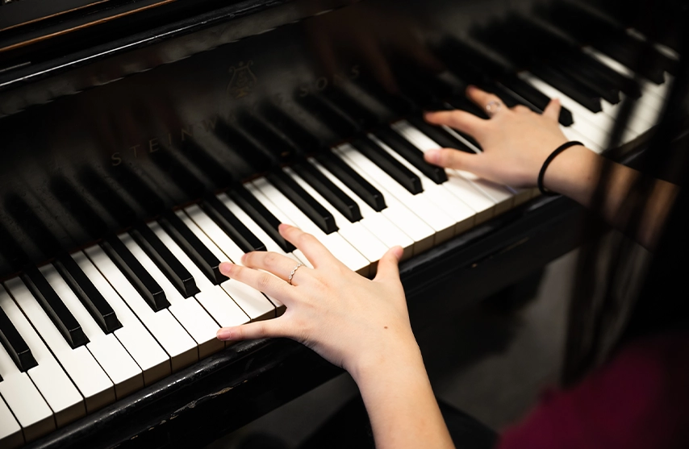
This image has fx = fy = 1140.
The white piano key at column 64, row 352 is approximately 2 centimeters in width.
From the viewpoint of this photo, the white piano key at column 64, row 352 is 87 centimeters away.
